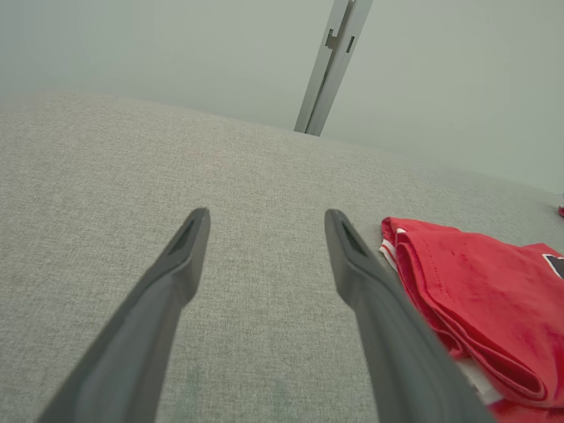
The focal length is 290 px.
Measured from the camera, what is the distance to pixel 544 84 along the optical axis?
0.778 m

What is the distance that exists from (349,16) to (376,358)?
0.731 meters

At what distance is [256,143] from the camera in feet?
1.219

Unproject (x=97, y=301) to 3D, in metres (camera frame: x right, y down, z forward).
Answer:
(-0.112, 0.055, 0.165)

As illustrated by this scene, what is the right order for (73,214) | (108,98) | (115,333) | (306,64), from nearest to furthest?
(115,333) → (73,214) → (108,98) → (306,64)

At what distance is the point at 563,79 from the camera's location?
0.775 metres

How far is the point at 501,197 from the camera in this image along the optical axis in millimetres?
455

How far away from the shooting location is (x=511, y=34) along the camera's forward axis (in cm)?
68.6

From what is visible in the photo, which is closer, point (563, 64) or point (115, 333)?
point (115, 333)

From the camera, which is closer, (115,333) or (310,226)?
(115,333)

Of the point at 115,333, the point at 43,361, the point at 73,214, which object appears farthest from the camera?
the point at 73,214

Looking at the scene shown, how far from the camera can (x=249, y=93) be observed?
688mm

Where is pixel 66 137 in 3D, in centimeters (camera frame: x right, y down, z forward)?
(-22.4, -7.8, 27.4)

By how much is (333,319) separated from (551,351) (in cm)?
13.8

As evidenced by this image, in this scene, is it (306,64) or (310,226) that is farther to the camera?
(306,64)

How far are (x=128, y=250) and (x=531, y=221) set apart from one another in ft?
1.670

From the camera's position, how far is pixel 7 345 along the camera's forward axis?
0.440 feet

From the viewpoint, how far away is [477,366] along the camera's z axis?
177 mm

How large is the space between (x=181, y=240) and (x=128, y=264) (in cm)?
12.7

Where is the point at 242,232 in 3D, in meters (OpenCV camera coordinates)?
(-0.033, 0.018, 0.236)

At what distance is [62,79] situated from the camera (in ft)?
1.972

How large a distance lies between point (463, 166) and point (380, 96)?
1.260 feet

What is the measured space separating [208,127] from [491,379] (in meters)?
0.368
